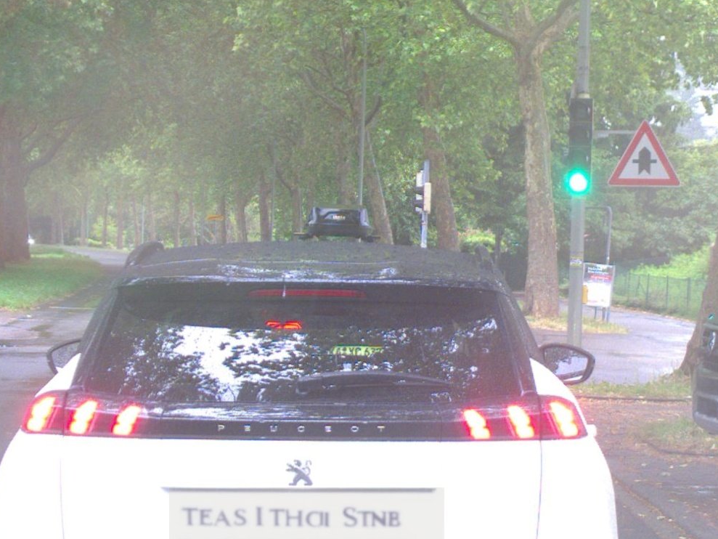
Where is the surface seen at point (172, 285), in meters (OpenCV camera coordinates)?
(-0.48, 0.04, 6.41)

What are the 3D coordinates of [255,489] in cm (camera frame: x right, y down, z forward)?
(-26, 56, 632)

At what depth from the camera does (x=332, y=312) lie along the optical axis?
254 inches

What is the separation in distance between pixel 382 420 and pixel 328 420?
0.45 feet

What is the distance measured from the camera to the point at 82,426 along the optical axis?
21.1 ft

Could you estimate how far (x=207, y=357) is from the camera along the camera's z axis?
639cm

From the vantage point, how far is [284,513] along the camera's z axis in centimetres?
636

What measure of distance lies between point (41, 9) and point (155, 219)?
168ft

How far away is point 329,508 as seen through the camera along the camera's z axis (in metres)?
6.32

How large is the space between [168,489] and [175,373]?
0.30m

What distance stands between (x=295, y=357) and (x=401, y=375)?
28 centimetres

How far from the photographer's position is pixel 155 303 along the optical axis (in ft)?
21.6

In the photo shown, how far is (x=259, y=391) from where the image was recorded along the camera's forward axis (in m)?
6.37

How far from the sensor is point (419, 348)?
6369 millimetres

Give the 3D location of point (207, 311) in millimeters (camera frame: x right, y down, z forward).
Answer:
(-390, 108, 6431)

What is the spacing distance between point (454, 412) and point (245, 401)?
1.77ft

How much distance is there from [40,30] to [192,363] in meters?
51.7

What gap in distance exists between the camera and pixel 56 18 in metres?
68.8
